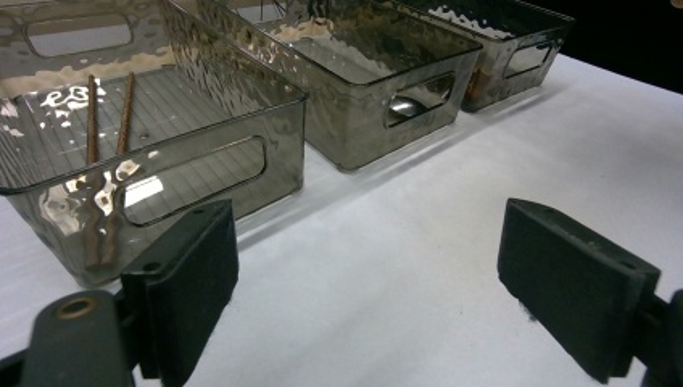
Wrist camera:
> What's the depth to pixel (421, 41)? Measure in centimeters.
The camera is 35.3 centimeters from pixel (421, 41).
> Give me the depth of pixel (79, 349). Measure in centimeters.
5.1 centimeters or so.
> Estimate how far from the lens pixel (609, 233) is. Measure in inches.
Roughly 10.0 inches.
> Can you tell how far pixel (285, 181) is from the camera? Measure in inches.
Close to 9.6 inches.
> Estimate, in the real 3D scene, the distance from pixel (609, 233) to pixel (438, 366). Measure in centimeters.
Close to 17.7 centimeters.
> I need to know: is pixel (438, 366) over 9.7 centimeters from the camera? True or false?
true
